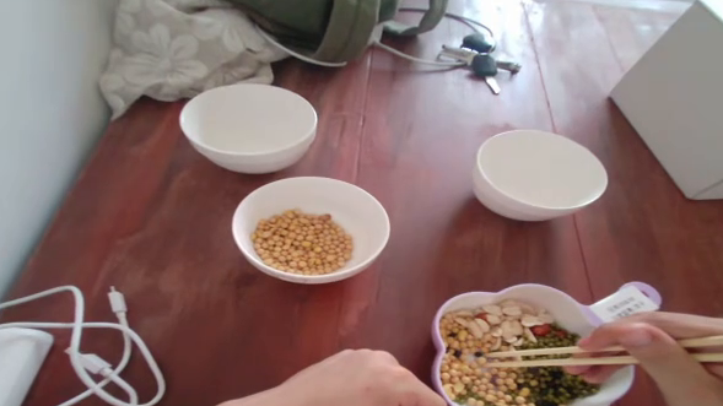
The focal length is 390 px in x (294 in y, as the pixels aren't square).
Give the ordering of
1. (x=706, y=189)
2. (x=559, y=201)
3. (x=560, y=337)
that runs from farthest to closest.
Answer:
(x=706, y=189), (x=559, y=201), (x=560, y=337)

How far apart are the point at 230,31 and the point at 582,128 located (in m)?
0.414

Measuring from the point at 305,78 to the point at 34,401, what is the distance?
48.9 centimetres

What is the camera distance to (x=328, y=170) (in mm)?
417

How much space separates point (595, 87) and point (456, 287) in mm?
437

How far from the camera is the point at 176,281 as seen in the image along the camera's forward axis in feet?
1.006

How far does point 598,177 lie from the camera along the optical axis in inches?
14.33

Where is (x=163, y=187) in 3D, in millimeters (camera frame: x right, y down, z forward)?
(-187, -19, 377)

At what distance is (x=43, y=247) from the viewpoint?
1.065 ft

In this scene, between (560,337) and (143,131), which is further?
(143,131)

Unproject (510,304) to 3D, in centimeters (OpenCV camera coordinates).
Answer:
(12.1, 10.8, 30.2)

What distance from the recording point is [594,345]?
8.50 inches

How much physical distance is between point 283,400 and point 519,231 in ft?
0.954

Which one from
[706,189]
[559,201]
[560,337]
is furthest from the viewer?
[706,189]

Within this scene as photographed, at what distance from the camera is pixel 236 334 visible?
0.918 ft

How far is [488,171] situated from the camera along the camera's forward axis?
355mm

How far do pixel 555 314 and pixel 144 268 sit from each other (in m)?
0.341

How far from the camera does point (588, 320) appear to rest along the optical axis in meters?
0.278

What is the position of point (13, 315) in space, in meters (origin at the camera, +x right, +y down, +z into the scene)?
(-0.272, 0.114, 0.280)

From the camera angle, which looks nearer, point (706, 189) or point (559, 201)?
point (559, 201)

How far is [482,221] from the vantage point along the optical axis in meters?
0.384

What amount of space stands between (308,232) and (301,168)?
10.6 cm
